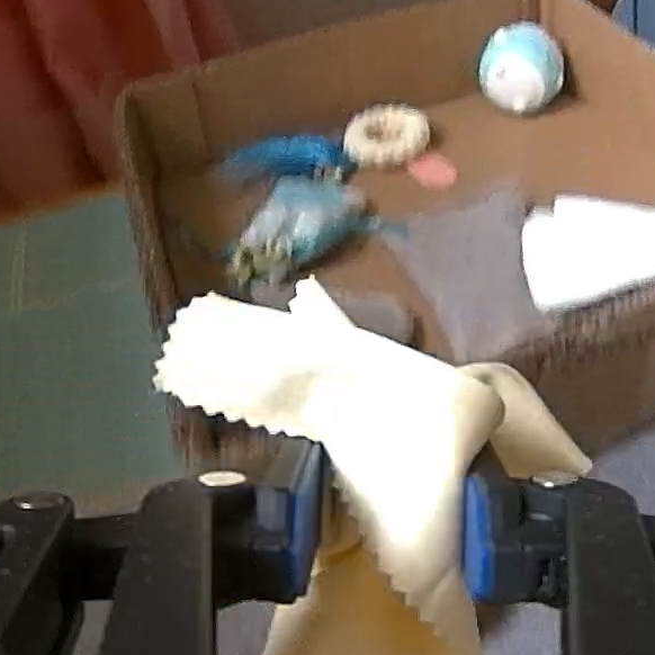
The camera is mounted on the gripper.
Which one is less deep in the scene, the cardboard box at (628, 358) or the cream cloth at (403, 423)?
The cream cloth is closer.

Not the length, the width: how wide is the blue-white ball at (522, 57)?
Best guess: 0.047 meters.

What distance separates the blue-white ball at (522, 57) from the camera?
About 0.437 meters from the camera.

